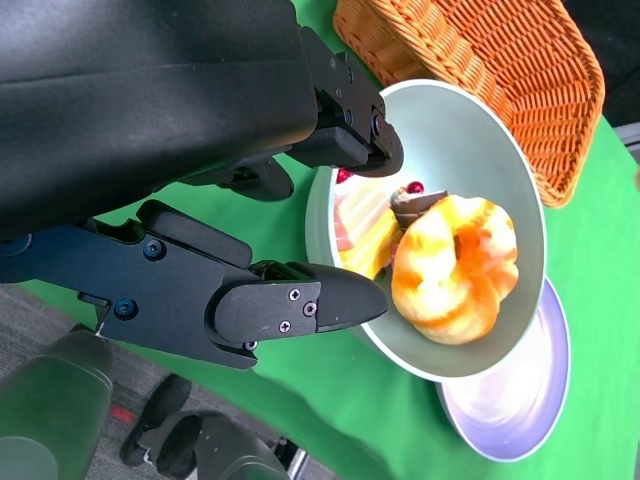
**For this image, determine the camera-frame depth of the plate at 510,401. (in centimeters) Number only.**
38.8

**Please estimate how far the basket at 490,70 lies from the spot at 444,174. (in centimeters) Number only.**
17.6

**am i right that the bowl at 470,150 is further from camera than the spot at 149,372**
Nope.

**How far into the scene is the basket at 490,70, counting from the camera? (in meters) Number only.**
0.429

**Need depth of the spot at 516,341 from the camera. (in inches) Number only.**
10.8

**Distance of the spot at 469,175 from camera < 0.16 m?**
Nope.

